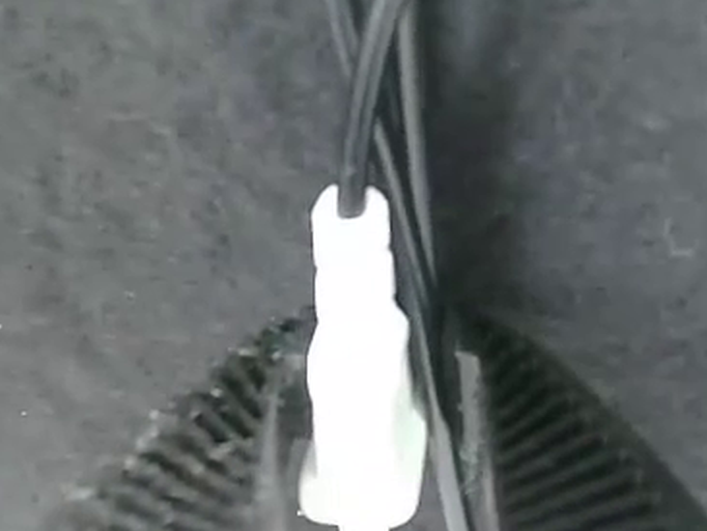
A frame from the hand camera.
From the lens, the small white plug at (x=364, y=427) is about 11.4 cm away.
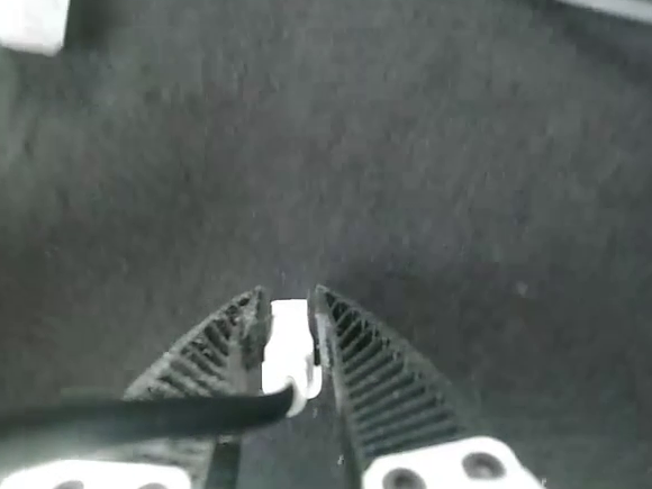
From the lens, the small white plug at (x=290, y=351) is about 11.8 cm away.
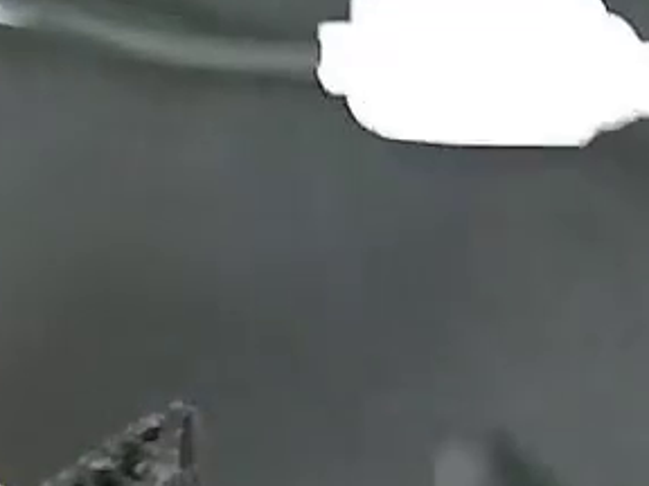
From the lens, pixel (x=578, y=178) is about 24.2 cm away.
